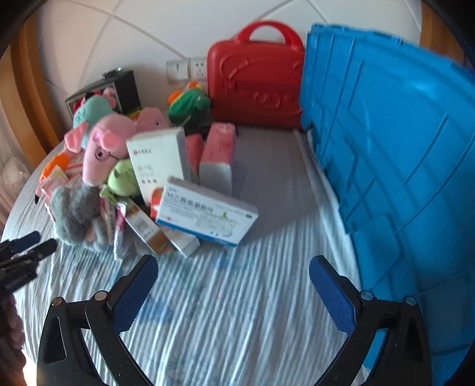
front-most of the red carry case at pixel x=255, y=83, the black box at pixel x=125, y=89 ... red carry case
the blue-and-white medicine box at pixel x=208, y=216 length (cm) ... 11.8
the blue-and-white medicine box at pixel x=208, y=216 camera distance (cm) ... 22.6
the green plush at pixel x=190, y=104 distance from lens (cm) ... 39.4
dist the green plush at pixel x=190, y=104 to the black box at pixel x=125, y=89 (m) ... 0.275
